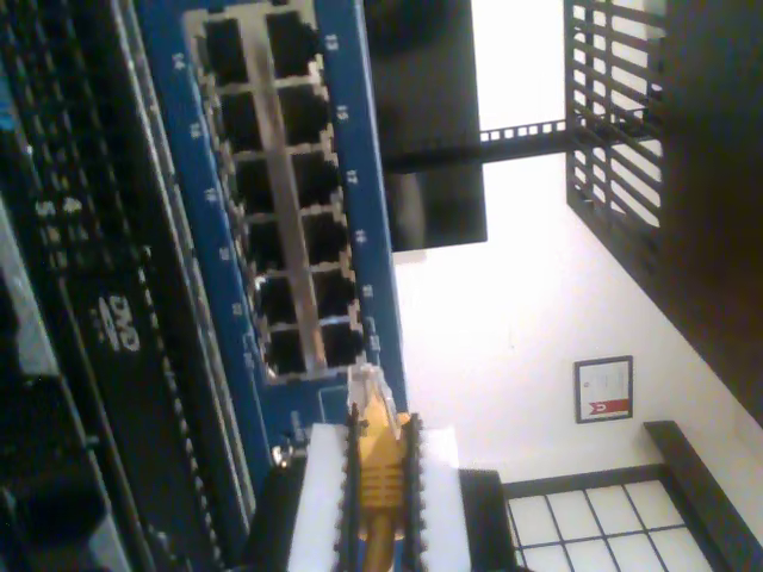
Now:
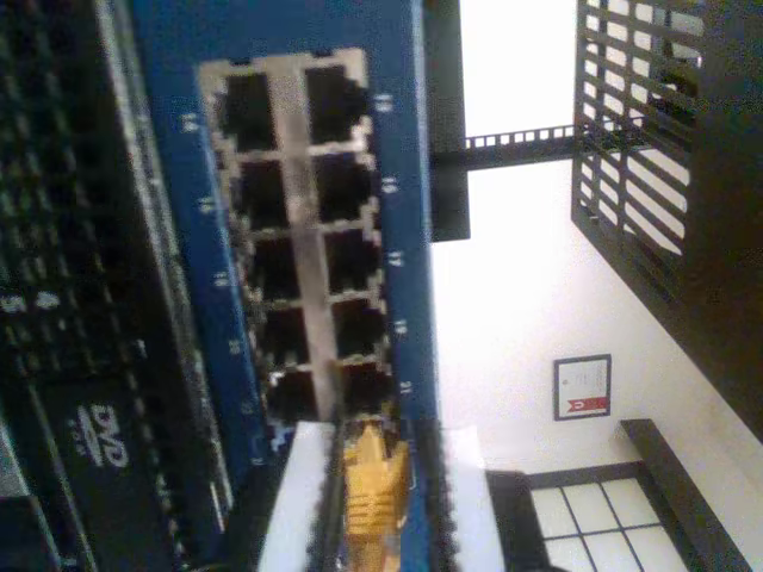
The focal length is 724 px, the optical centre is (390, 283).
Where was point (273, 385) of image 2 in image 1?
[257, 289]
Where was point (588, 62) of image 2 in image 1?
[576, 51]
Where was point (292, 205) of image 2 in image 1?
[264, 129]
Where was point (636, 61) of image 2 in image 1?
[614, 45]
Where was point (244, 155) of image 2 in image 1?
[223, 88]
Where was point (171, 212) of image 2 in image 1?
[167, 138]
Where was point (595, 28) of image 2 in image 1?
[581, 17]
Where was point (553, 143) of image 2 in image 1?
[556, 136]
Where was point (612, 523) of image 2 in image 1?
[636, 525]
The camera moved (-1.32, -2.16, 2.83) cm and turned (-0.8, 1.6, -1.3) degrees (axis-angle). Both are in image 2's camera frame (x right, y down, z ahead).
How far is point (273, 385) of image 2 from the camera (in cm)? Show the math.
Match in image 1: (257, 289)
Lens distortion: small
Corrected for the turn = (257, 289) rotated by (0.8, -1.6, 1.3) degrees = (236, 276)
Shift in y = 276 − 385 = -109 px
Pixels from centre = 276 − 283 = -7 px
Depth = (focal length × move down − pixels from centre × move ahead) ÷ shift = (724 × (-2.16) − (-7) × 2.83) ÷ (-109) = (-1563.84 − (-19.81)) ÷ (-109) = -1544.03 ÷ (-109) = 14.2 cm
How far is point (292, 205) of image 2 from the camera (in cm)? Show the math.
Match in image 1: (264, 129)
Lens distortion: small
Corrected for the turn = (264, 129) rotated by (0.8, -1.6, 1.3) degrees = (246, 114)
Shift in y = 114 − 205 = -91 px
Pixels from centre = 114 − 283 = -169 px
Depth = (focal length × move down − pixels from centre × move ahead) ÷ shift = (724 × (-2.16) − (-169) × 2.83) ÷ (-91) = (-1563.84 − (-478.27)) ÷ (-91) = -1085.57 ÷ (-91) = 11.9 cm
